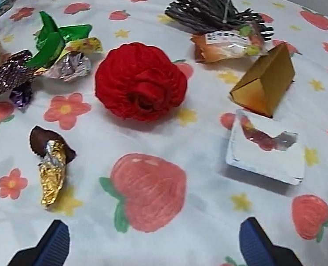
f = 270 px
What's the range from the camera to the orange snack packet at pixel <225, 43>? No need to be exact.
The camera is 32 cm from the orange snack packet at pixel <225, 43>.

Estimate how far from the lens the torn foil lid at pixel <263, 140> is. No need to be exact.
Roughly 25 cm.

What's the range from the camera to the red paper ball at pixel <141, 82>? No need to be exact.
Close to 24 cm.

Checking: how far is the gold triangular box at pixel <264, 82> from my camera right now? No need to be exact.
27 cm, roughly.

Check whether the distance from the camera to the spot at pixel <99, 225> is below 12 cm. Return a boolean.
false

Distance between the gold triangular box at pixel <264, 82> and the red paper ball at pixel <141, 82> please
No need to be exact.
Straight line: 13 cm.

